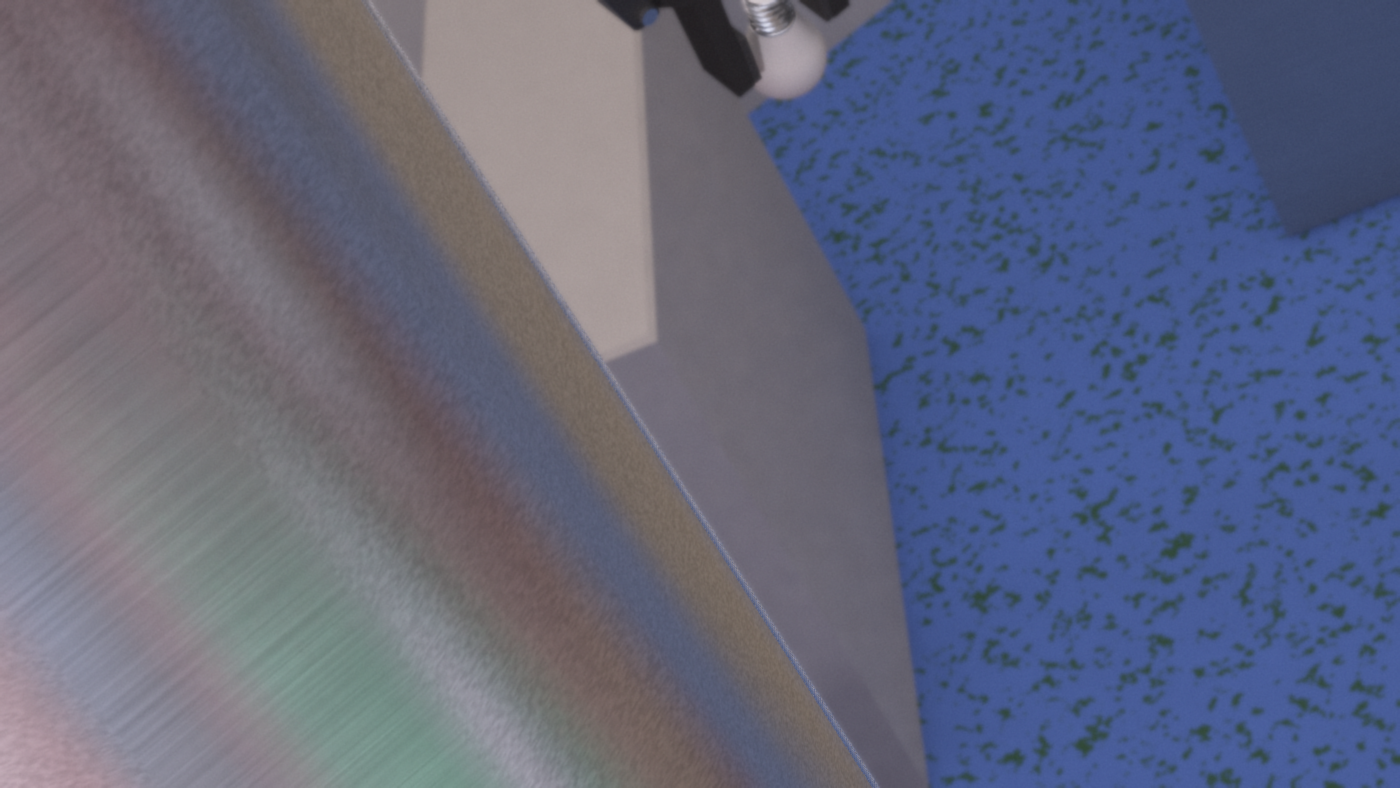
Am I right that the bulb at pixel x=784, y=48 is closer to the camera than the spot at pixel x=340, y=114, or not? No.
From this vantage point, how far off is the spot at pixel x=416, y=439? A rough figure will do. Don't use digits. Eight inches.
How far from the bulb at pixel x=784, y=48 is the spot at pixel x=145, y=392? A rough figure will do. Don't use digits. Twenty-three inches.
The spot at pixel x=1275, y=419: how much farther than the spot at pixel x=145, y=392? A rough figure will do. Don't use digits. Seventy-seven inches.
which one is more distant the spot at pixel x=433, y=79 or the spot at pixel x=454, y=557 The spot at pixel x=433, y=79.
